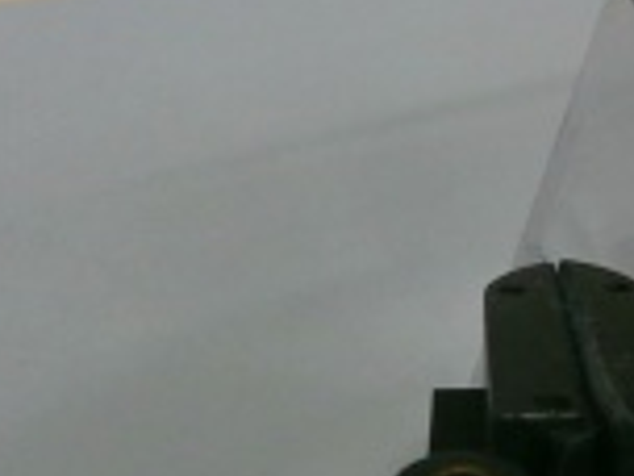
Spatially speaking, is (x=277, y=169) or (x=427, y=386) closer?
(x=427, y=386)

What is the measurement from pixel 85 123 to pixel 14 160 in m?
0.017

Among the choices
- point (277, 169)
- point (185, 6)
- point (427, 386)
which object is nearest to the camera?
point (427, 386)

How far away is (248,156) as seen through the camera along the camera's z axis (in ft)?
0.664

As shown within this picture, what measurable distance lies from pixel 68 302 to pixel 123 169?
33mm

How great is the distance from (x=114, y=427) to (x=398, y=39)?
4.57 inches

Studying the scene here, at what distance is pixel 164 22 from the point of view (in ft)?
0.741

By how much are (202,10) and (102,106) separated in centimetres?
3.8

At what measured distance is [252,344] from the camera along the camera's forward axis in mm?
176

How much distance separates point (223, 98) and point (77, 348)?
68mm

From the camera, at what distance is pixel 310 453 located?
16.3cm

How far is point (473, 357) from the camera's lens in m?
0.175

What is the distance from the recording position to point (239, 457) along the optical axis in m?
0.163

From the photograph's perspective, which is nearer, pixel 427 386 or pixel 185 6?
pixel 427 386

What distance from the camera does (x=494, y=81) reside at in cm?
22.0

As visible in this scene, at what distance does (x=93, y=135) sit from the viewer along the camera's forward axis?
0.670 ft

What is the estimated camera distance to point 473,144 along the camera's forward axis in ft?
0.680

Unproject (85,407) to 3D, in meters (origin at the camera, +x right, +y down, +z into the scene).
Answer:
(-0.040, 0.030, 0.168)

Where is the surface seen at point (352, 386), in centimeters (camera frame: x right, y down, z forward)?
(0.7, 2.8, 17.1)

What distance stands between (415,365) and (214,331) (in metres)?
0.038

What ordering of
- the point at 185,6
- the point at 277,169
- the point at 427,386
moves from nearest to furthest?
the point at 427,386, the point at 277,169, the point at 185,6

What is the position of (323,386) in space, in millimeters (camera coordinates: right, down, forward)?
(2, 28, 171)
